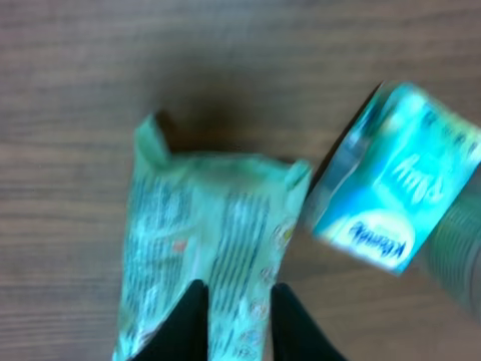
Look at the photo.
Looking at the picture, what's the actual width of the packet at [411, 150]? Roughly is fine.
Roughly 5 cm.

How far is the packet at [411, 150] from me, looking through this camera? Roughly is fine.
Roughly 13 cm.

